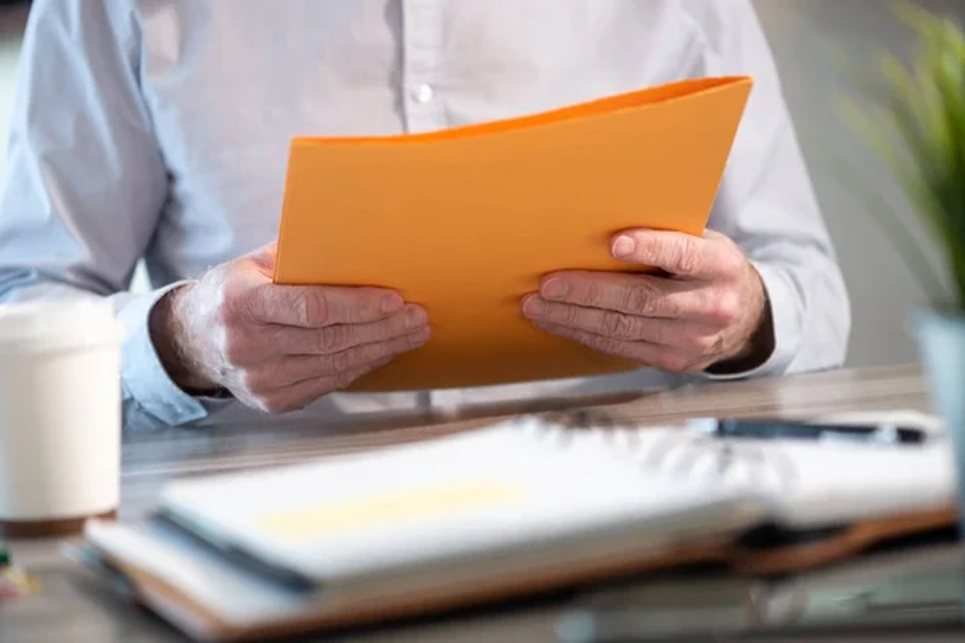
Find the depth of the pen. Roughly is fine.

101 cm

Where along the depth axis is the orange folder, counting from the camera? Roughly is fine.

122 cm

Which is at a greater distance from the camera, the spot at pixel x=164, y=23 or the spot at pixel x=171, y=529?

the spot at pixel x=164, y=23

